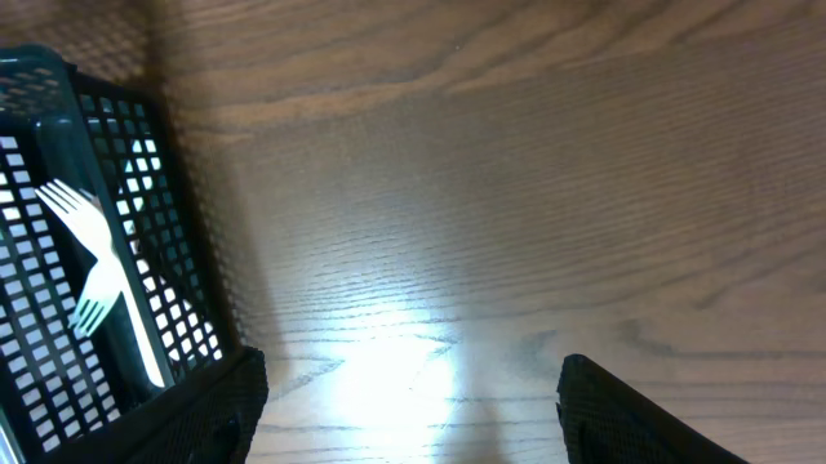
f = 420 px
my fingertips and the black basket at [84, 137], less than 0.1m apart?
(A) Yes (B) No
B

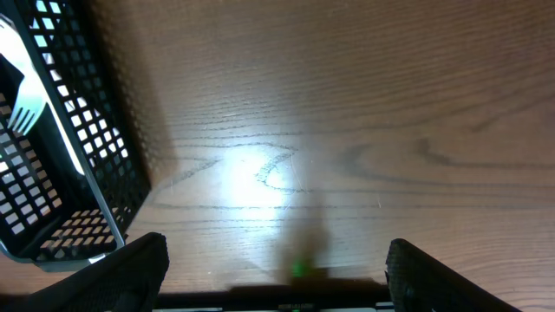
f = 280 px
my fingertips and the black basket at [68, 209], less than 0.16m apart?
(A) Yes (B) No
B

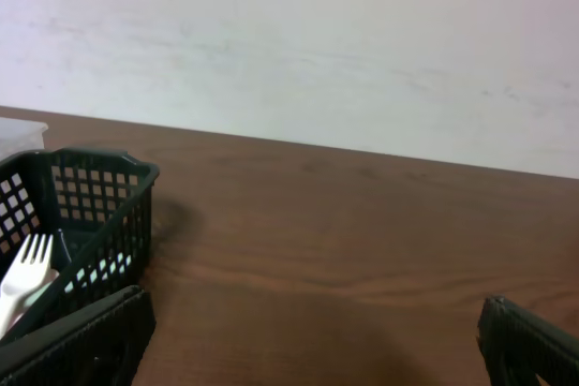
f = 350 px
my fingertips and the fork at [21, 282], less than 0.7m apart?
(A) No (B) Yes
B

